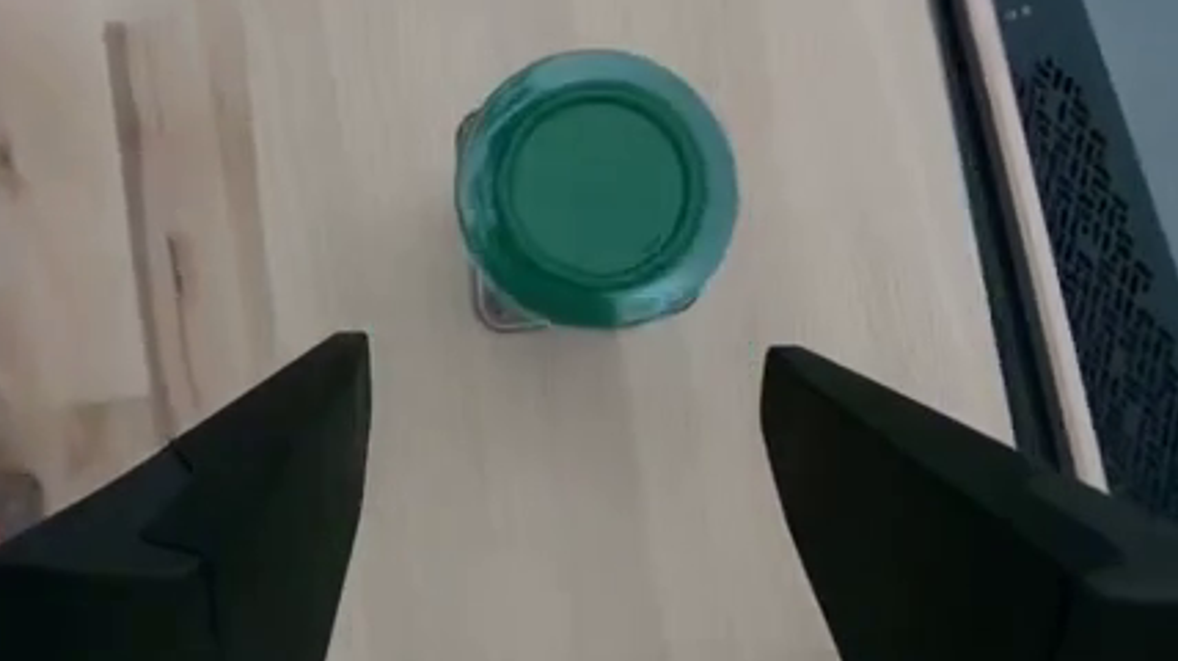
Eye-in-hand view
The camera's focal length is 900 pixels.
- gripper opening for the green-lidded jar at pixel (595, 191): 1.8 inches
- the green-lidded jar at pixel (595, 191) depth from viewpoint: 5.5 inches
